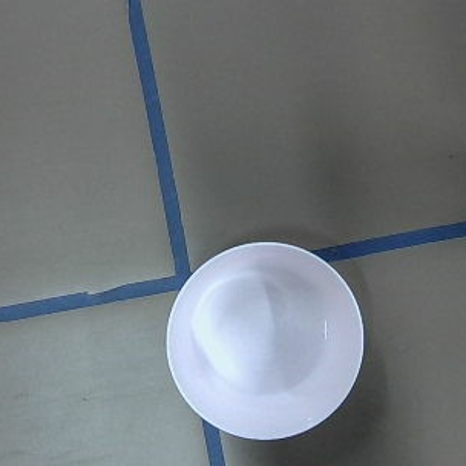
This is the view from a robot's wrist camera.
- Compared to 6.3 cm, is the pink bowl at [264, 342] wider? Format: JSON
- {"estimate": true}
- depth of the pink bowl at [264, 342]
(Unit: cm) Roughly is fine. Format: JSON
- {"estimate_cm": 47}
